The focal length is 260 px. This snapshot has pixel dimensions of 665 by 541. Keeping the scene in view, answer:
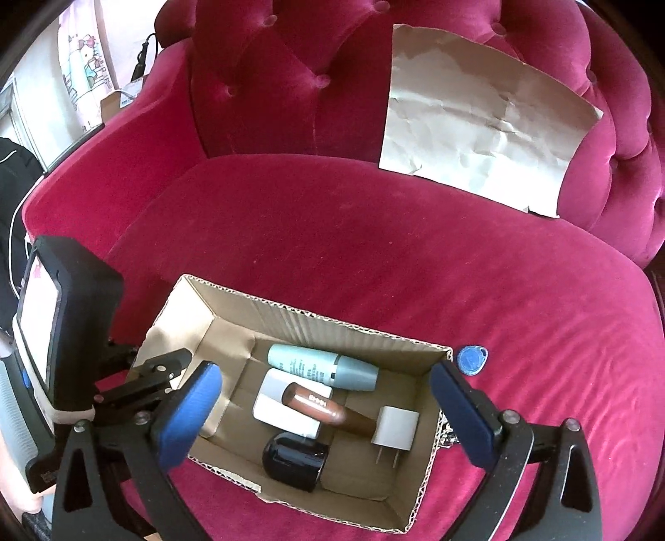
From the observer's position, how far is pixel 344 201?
310mm

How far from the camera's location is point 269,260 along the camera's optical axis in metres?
0.27

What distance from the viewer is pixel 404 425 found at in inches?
6.03

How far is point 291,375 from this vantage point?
0.590ft

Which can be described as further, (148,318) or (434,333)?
(148,318)

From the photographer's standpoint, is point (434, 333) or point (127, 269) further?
point (127, 269)

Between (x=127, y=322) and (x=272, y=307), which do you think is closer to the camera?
(x=272, y=307)

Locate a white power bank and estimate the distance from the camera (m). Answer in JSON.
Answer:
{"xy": [274, 406], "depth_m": 0.166}

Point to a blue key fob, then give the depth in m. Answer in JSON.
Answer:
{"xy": [472, 360], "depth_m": 0.193}

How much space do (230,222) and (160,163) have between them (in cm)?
26.4

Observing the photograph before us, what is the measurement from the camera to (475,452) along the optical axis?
0.06m

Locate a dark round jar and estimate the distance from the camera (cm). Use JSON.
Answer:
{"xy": [295, 462], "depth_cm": 13.6}

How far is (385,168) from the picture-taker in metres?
0.34

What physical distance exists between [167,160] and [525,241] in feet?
2.05

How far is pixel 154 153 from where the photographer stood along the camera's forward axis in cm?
35.3

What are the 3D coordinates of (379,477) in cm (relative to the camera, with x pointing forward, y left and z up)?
(15.3, -3.8, -14.2)

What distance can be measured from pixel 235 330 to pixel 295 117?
356 mm

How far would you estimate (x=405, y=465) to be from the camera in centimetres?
14.2

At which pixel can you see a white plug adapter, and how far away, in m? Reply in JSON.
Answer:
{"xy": [395, 429], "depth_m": 0.152}

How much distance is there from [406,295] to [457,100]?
0.28 metres

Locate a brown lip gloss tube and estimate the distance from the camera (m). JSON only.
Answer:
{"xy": [328, 406], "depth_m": 0.149}

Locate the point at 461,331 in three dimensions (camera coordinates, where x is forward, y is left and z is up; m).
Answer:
(0.211, -0.123, -0.039)

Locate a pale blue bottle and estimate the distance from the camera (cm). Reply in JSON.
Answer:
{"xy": [320, 366], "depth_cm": 18.1}
